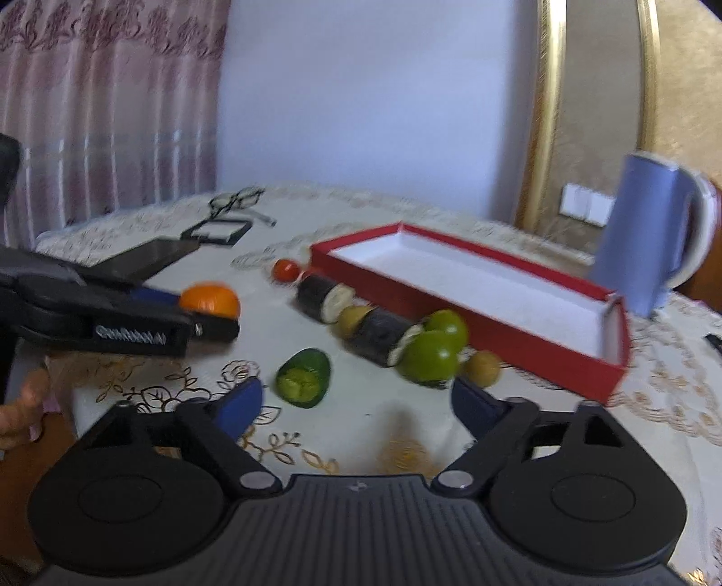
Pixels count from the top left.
Question: Is the spot at pixel (284,227) out past 900mm from the camera?
Answer: No

Question: Tell me the distance from the viewpoint to the spot at pixel (585,198). A rough figure will do.
Answer: Roughly 790mm

Question: Any idea how far the spot at pixel (358,200) is from the spot at pixel (329,319)? A rough figure will do.
Answer: Roughly 543mm

Question: The spot at pixel (260,148) — depth? A rough figure will do.
Answer: Roughly 1214mm

Question: camera distance: the spot at pixel (329,319) less than the spot at pixel (452,434)?
Answer: No

Question: From this vantage point, how far off is the spot at pixel (358,200)? A rough figure will do.
Answer: Roughly 751mm

